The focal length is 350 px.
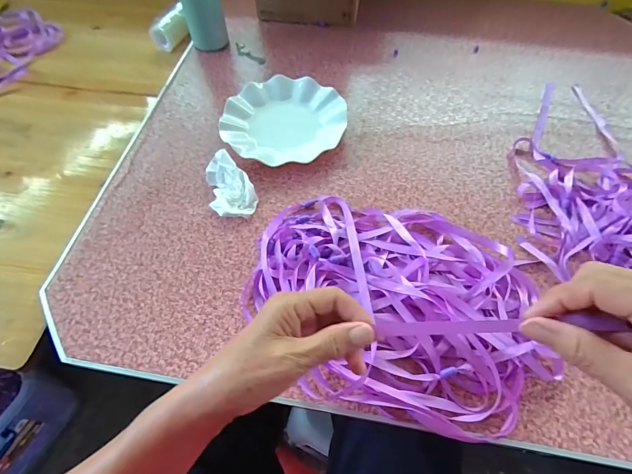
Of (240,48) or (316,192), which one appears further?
(240,48)

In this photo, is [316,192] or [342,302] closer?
[342,302]

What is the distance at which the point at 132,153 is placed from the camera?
51.1 centimetres

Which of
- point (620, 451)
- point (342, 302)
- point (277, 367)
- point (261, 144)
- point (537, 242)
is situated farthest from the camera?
point (261, 144)

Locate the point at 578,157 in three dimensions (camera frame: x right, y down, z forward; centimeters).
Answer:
(37.8, -11.4, 50.5)

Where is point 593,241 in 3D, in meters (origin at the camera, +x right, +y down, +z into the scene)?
(0.327, 0.005, 0.414)

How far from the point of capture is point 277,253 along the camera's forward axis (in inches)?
15.95

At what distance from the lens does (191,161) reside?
50.6 centimetres

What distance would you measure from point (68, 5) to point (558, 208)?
0.963 meters

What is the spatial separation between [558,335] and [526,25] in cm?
71.6

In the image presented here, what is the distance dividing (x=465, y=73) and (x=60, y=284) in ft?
2.240

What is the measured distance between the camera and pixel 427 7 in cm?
72.0

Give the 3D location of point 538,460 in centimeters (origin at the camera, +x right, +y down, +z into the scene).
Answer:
(57.8, 58.0, 91.1)

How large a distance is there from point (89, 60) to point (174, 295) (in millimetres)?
535

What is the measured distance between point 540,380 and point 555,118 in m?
0.405

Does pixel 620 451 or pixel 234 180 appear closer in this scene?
pixel 620 451

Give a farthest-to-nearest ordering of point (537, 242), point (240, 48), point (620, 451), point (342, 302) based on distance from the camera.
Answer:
point (240, 48)
point (537, 242)
point (620, 451)
point (342, 302)

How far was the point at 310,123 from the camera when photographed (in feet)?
1.734

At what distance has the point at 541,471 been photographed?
90.6 centimetres

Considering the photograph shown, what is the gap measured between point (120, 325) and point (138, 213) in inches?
5.83

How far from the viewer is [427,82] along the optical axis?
1.960 ft

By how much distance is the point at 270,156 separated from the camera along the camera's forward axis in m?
0.490

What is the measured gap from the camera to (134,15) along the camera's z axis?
72.5 centimetres
